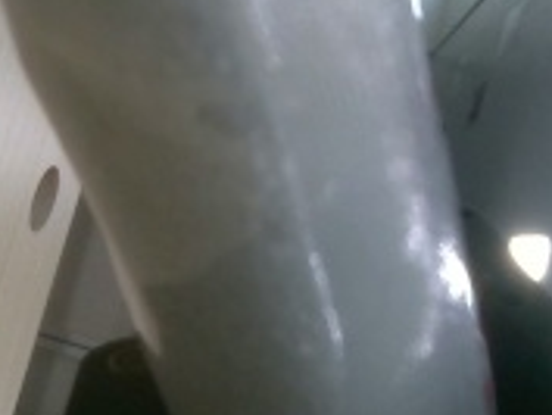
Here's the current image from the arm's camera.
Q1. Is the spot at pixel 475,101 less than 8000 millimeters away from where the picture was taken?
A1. yes

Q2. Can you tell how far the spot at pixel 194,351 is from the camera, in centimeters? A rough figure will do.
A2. about 6 centimeters

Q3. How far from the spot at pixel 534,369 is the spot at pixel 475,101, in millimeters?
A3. about 4179 millimeters

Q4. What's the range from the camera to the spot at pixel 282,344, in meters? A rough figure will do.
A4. about 0.06 meters

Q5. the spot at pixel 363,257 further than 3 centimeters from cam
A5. yes

